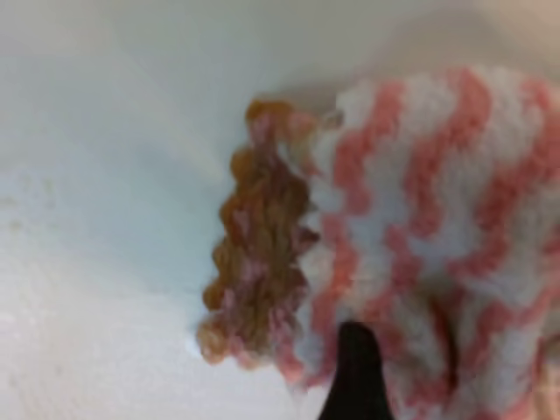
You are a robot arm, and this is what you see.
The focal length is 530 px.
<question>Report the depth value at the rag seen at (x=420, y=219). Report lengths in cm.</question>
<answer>Somewhere near 12.3 cm.</answer>
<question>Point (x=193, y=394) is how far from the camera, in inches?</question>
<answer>5.8 in.</answer>
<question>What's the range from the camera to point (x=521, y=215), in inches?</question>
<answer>Looks like 4.5 in.</answer>
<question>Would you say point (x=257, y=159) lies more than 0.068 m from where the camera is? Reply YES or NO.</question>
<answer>YES.</answer>
